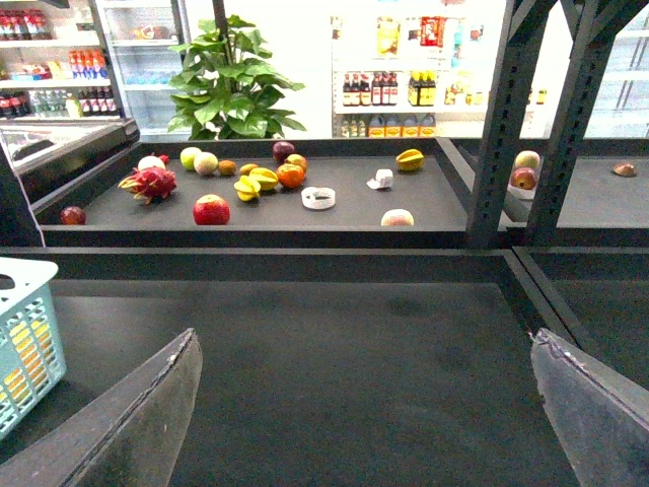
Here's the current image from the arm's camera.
depth at the spot at pixel <271, 175>:
123.6 cm
depth at the spot at pixel <546, 390>:
9.3 cm
depth at the spot at pixel <91, 161>:
126.3 cm
depth at the spot at pixel <61, 441>:
6.5 cm
